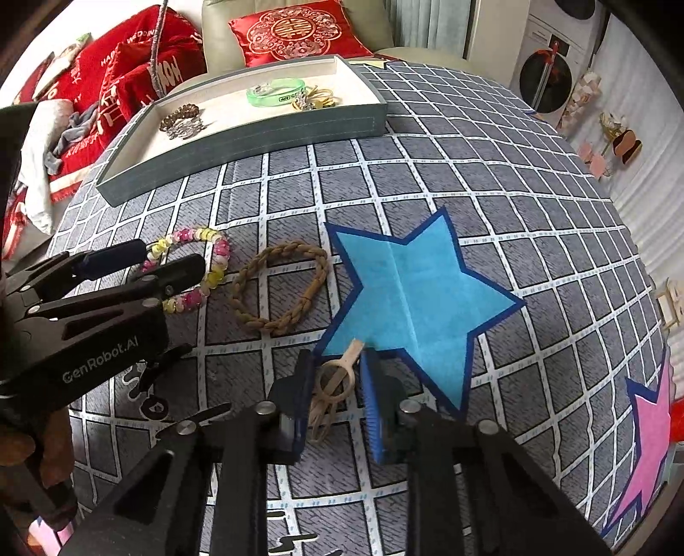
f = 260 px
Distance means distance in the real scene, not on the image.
Q1. Distance from the spot at pixel (223, 232) to the spot at pixel (206, 340)? Use a full sentence.
A1. Taking depth into account, the spot at pixel (206, 340) and the spot at pixel (223, 232) are 2.9 in apart.

Q2. Camera distance of the spot at pixel (223, 232)? Use a full sentence.
A2. From the viewpoint of this photo, the spot at pixel (223, 232) is 6.5 in away.

Q3. Are the camera and the spot at pixel (336, 515) more than 2 in apart? Answer yes or no.
A3. yes

Q4. how far away is the spot at pixel (120, 188) from the camera in this shot
Use a full sentence.
A4. The distance from the camera to the spot at pixel (120, 188) is 7.0 in.

